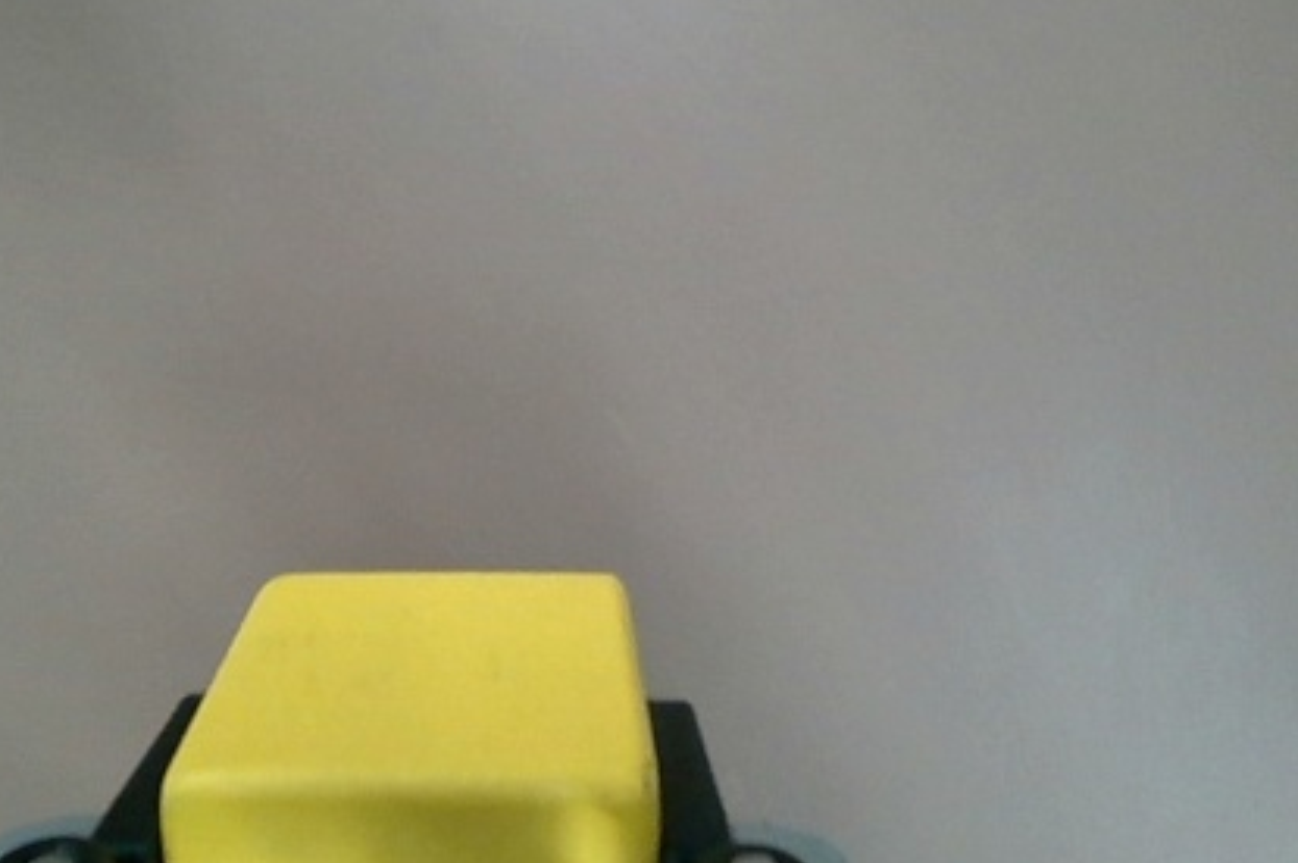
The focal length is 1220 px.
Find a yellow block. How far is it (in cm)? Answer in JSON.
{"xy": [408, 792], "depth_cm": 12.3}
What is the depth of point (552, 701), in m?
0.137
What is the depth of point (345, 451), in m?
0.386
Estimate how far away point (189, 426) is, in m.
0.386
